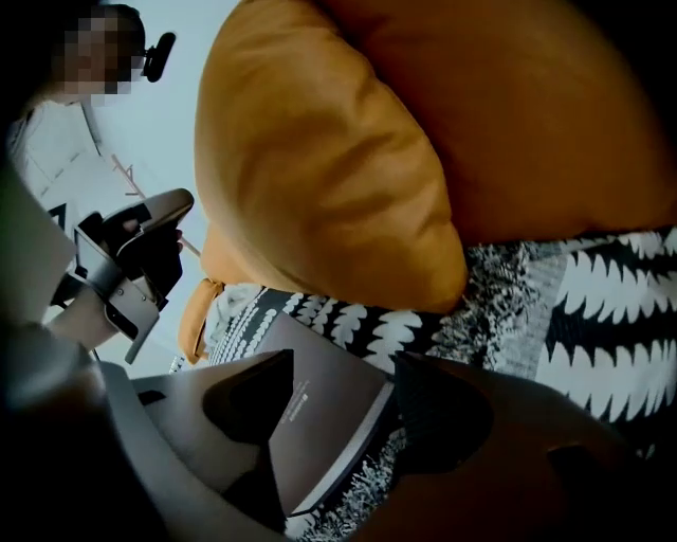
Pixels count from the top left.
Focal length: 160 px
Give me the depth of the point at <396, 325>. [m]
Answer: 0.151 m
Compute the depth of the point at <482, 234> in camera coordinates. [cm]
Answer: 11.3 cm
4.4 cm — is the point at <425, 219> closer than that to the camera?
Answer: nope
